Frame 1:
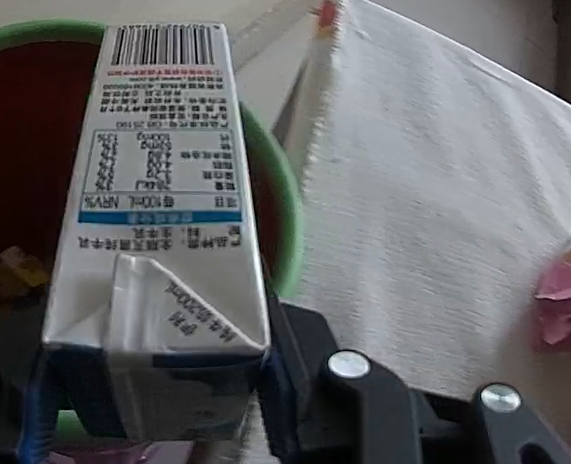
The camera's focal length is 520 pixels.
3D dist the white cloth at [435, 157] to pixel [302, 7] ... 89.1 cm
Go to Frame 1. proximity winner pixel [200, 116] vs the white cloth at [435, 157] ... pixel [200, 116]
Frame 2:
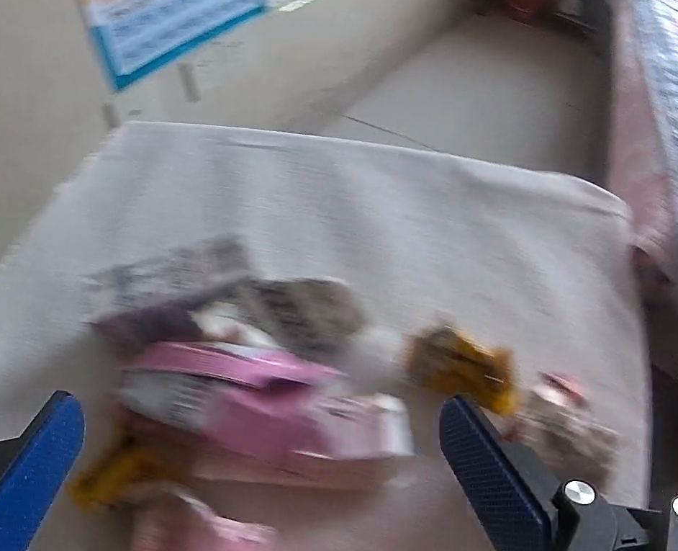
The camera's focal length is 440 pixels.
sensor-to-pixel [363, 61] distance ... 123.8 cm
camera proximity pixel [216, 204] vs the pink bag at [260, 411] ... the pink bag at [260, 411]
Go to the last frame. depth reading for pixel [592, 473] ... 18.5 cm
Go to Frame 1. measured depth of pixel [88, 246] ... 8.9 cm
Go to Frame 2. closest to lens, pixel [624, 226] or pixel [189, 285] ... pixel [189, 285]
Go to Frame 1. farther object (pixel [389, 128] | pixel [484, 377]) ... pixel [389, 128]
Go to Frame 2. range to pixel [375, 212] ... 35.3 cm
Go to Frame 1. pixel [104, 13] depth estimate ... 49.7 cm
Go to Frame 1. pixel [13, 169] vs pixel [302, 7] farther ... pixel [302, 7]
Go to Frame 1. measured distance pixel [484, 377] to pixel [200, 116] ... 27.1 cm
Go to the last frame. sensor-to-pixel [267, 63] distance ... 90.0 cm
